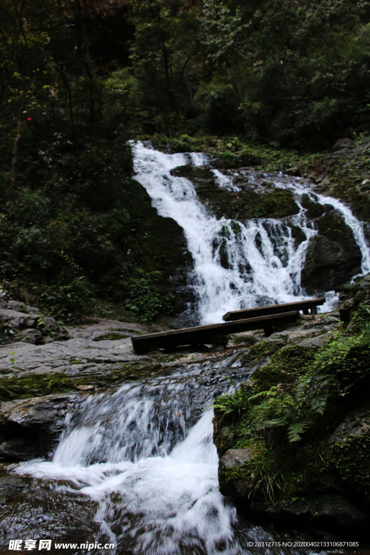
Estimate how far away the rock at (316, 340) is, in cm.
368.8
